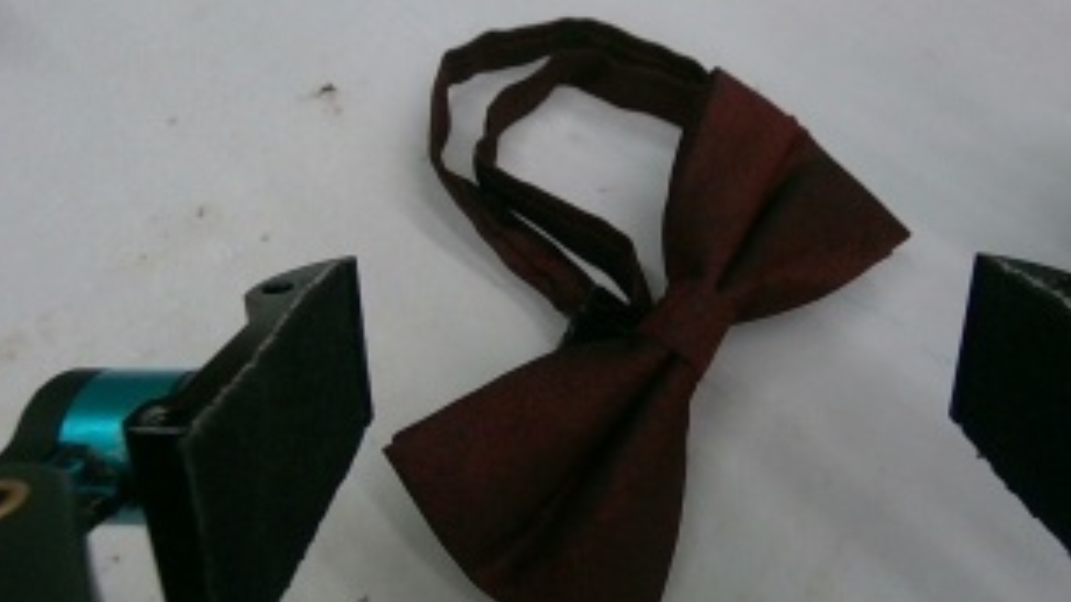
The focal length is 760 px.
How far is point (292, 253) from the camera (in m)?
0.189
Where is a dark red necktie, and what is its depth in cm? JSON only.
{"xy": [540, 467], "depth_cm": 13.8}
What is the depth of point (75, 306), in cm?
18.2
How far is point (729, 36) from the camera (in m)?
0.228
